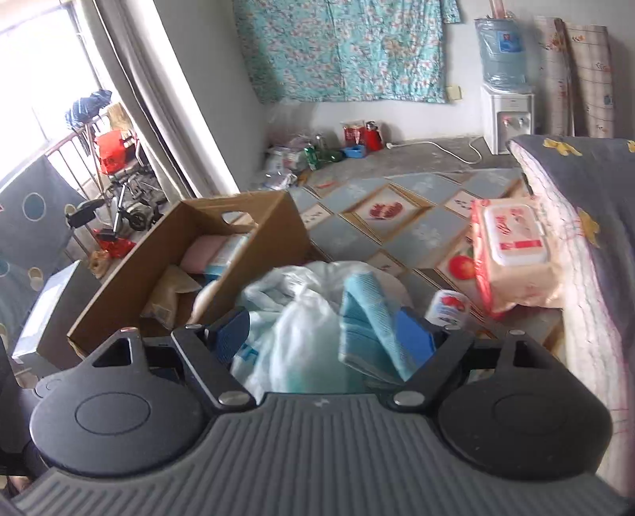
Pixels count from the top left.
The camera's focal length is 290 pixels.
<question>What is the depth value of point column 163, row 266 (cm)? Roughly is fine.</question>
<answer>Depth: 54 cm.</answer>
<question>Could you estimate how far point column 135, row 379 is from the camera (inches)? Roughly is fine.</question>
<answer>Looks like 2 in.</answer>
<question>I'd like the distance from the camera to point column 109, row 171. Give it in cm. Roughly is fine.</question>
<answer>I'd say 170 cm.</answer>
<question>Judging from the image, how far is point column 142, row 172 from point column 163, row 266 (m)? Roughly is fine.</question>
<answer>1.52 m or so.</answer>
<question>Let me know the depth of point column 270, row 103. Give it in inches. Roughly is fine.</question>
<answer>I'd estimate 73 in.</answer>
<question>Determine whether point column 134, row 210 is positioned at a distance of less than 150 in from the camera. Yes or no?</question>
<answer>Yes</answer>
